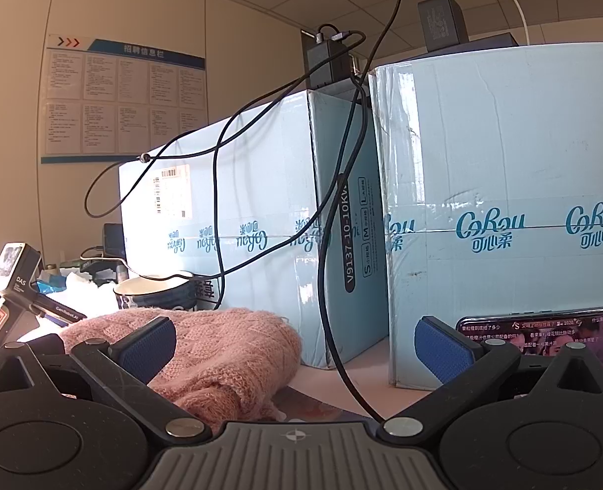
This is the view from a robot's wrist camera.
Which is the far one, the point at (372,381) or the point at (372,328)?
the point at (372,328)
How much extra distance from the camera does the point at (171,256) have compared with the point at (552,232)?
0.308m
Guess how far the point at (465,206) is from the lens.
0.256m
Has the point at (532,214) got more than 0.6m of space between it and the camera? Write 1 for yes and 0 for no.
0
